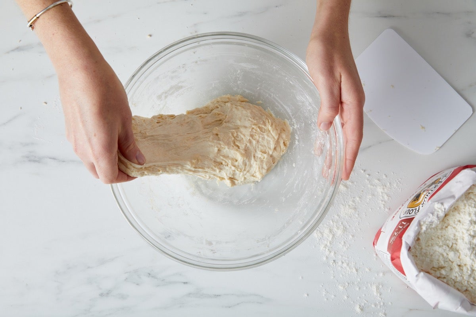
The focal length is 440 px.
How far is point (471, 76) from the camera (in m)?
0.55
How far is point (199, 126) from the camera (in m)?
0.49
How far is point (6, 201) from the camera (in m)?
0.56
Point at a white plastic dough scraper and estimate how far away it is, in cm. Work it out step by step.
Location: (409, 95)
Edges: (369, 46), (446, 140)
Span in the image = sqrt((446 - 369)^2 + (140 - 46)^2) = 122 px
True span ≈ 15.2 cm
Depth = focal length * true span / span in the image = 440 * 15.2 / 122 = 54.8 cm
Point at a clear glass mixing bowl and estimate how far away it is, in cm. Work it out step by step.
Location: (212, 203)
Edges: (233, 34), (233, 268)
Span in the image = 268 - 34 = 234 px
True span ≈ 27.7 cm
Depth = focal length * true span / span in the image = 440 * 27.7 / 234 = 52.1 cm
